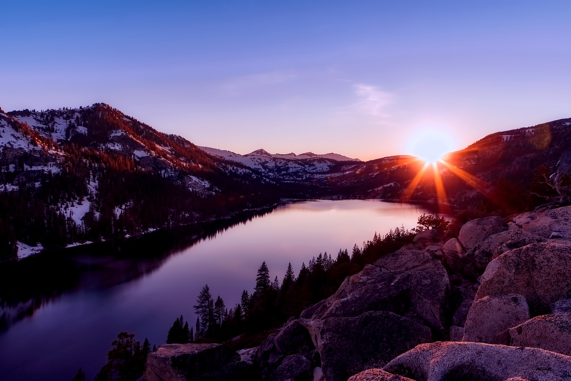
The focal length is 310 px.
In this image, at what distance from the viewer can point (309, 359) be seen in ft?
46.6

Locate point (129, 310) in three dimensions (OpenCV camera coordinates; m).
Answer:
(-29.03, 22.26, 56.84)

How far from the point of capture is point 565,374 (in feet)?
17.0

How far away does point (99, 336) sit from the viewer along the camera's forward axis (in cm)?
4772

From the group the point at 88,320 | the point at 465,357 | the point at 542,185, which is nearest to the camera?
the point at 465,357

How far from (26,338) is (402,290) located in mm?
59676

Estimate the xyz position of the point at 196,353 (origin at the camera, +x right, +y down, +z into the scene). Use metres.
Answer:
(-5.06, 9.29, 17.38)

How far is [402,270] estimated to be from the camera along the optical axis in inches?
762

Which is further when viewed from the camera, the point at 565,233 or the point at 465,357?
the point at 565,233

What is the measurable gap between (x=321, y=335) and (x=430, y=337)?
14.2ft

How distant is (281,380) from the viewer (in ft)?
43.8

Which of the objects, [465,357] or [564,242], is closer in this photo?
[465,357]

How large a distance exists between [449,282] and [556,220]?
7.15m

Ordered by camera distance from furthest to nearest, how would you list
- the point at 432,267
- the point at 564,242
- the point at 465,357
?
the point at 432,267
the point at 564,242
the point at 465,357

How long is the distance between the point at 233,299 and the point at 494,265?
5516 cm

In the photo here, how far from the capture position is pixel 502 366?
6.12m

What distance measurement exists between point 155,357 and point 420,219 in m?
45.7

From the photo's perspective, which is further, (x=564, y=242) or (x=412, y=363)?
(x=564, y=242)

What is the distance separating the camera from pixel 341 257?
6206 centimetres

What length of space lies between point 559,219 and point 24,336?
2691 inches

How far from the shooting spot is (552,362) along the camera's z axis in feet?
18.0

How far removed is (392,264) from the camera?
845 inches

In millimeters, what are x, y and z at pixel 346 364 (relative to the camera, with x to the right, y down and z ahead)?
(2337, 6678, 11719)
